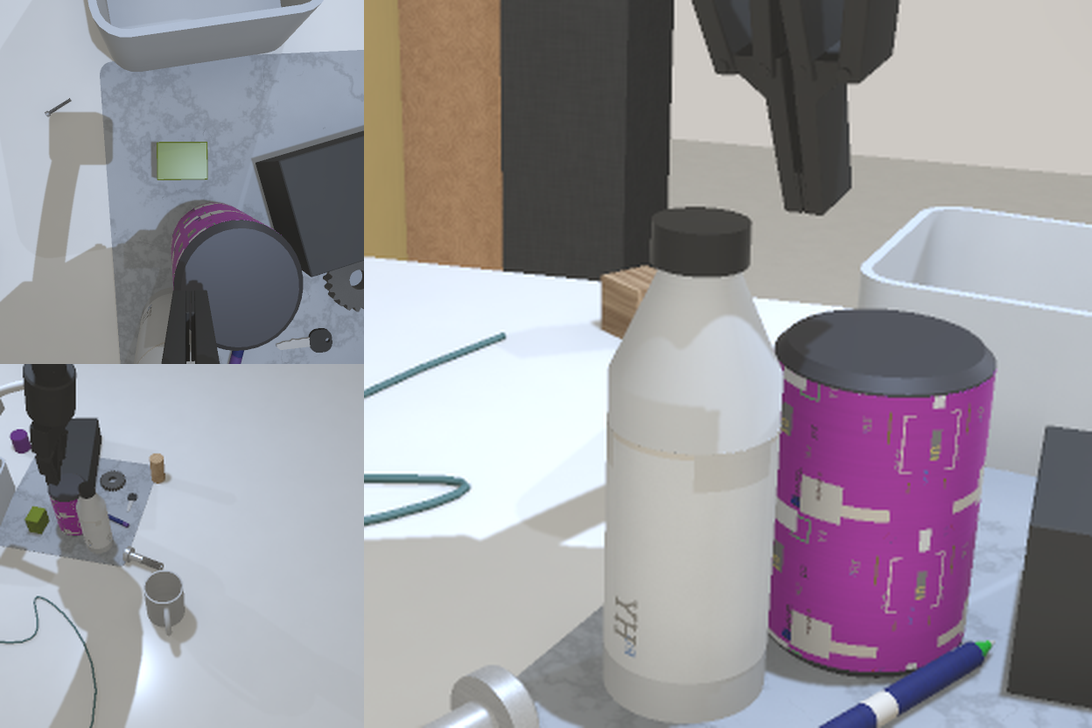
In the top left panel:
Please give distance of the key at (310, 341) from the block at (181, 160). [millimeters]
approximately 199 millimetres
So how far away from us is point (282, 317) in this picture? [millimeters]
approximately 196 millimetres
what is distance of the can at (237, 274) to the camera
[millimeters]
approximately 193 millimetres
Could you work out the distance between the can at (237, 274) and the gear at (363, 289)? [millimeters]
approximately 170 millimetres
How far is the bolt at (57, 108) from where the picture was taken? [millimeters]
approximately 291 millimetres
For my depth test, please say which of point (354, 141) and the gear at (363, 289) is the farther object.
the gear at (363, 289)
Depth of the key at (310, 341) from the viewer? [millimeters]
approximately 308 millimetres
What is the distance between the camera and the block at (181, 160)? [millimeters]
approximately 261 millimetres
